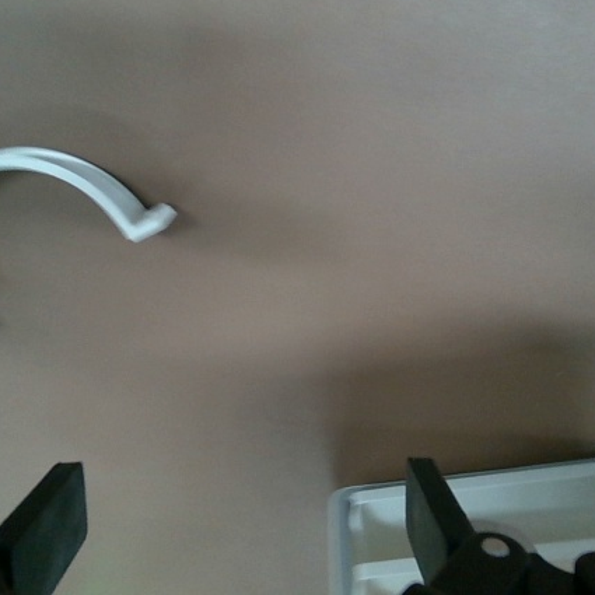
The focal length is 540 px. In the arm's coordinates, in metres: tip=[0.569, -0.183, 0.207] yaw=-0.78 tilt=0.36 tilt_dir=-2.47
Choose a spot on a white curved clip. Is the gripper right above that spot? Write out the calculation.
White curved clip: at (136, 223)
Going straight down, the gripper lands at: (280, 219)
Offset right in the picture ≈ -0.090 m
Offset up in the picture ≈ 0.005 m
Picture right, in the arm's axes = (cos(yaw), sin(yaw)) = (cos(-0.78), sin(-0.78)) = (0.711, -0.703)
Picture up, in the arm's axes = (-sin(yaw), cos(yaw)) = (0.703, 0.711)
Move = offset right × picture right + offset up × picture up = -0.090 × (0.711, -0.703) + 0.005 × (0.703, 0.711) = (-0.060, 0.067) m
New position = tip + move = (0.569, -0.183) + (-0.060, 0.067) = (0.509, -0.116) m
Length of the move = √((-0.060)² + 0.067²) = 0.090 m
Lined up (within 0.02 m)? 0.090 ≥ 0.02, so no
